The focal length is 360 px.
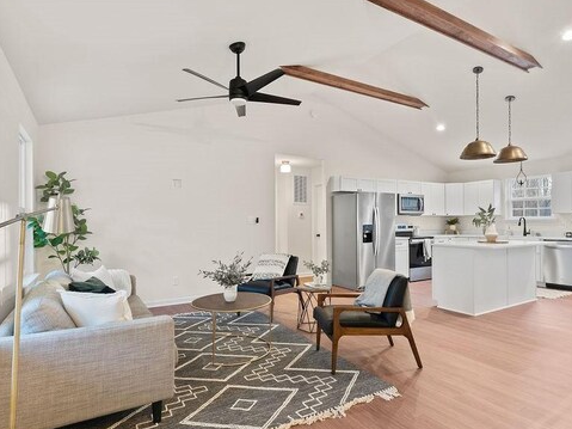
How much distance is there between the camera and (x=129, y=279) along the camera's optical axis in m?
3.92

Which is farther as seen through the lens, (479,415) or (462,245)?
(462,245)

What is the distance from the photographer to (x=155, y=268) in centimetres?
510

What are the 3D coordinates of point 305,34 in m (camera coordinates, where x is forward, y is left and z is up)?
(3.33, -0.18, 1.65)

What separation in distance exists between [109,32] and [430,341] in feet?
12.5

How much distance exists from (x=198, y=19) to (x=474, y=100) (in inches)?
170

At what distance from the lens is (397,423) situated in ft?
6.86

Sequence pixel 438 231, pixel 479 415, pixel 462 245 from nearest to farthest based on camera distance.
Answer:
pixel 479 415 → pixel 462 245 → pixel 438 231

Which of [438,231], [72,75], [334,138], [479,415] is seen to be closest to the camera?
[479,415]

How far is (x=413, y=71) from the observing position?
4.91 metres

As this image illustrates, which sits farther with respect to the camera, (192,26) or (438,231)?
(438,231)

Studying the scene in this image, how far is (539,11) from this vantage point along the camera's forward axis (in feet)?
11.4

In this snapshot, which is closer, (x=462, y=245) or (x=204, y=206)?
(x=462, y=245)

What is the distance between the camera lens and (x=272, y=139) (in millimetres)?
6070

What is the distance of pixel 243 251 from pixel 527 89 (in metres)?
4.60

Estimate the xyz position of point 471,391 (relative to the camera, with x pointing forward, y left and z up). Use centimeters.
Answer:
(246, -130, -125)

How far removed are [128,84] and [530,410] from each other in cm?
438

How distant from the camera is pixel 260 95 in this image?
3506mm

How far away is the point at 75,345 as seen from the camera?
1.92 meters

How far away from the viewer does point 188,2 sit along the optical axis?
241 cm

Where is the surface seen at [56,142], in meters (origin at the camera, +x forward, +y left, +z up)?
(4.59, 2.89, 0.90)

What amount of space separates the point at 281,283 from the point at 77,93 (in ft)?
9.86

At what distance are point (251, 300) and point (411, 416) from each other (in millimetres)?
1656
